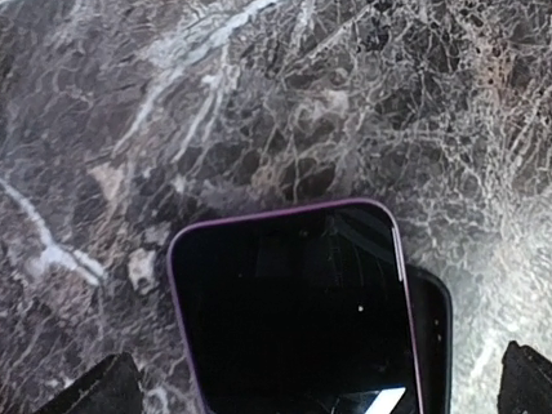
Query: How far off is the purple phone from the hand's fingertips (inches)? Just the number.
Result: 1.4
